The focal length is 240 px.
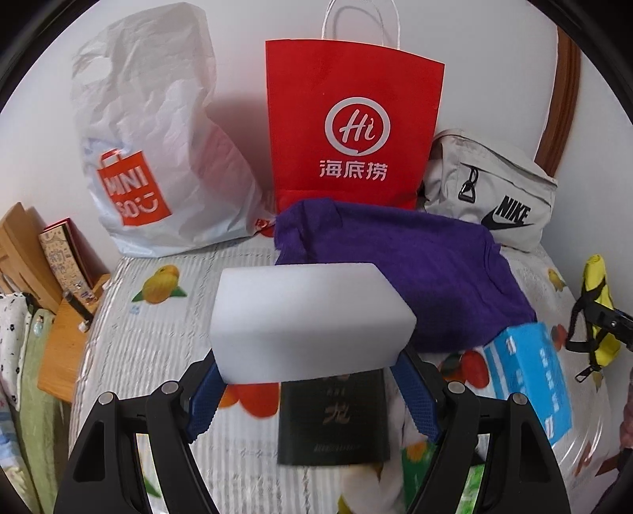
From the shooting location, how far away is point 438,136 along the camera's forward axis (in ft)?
1.110

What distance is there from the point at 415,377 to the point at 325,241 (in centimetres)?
27.5

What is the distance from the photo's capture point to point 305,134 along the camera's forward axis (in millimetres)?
275

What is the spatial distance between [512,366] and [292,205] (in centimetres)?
34.6

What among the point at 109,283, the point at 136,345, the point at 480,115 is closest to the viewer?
the point at 136,345

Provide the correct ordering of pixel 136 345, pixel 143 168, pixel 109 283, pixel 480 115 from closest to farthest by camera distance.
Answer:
1. pixel 143 168
2. pixel 136 345
3. pixel 109 283
4. pixel 480 115

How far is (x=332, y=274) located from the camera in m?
0.107

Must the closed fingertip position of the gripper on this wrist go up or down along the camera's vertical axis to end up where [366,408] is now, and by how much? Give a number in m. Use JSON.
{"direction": "down", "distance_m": 0.060}

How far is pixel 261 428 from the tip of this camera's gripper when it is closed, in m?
0.130

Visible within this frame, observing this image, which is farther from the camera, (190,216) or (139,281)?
(139,281)

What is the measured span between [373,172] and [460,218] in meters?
0.184

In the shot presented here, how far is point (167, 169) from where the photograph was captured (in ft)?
0.643

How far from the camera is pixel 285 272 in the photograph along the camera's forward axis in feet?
0.348

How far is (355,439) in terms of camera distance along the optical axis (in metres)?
0.135

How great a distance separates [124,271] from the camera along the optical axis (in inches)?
11.61

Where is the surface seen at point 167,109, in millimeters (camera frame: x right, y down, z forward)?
(-138, -158, 161)

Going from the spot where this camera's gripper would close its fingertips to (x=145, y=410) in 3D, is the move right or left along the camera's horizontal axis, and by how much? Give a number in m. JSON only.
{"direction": "left", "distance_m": 0.056}

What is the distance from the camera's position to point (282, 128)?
268mm

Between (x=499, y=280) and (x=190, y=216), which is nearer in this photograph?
(x=190, y=216)

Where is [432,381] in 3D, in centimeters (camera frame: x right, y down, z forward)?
(4.3, 3.9, 7.5)

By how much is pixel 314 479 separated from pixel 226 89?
517 millimetres

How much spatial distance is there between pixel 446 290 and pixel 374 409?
0.690ft

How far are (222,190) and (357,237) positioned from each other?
0.654 feet

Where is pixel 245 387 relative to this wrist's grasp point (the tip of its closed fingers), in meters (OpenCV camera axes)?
(-0.065, 0.075, 0.082)

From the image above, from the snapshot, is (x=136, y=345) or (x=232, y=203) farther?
(x=232, y=203)

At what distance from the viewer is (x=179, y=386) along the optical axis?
0.069 metres

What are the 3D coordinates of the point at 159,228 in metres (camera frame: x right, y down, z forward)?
(-0.188, -0.057, 0.251)
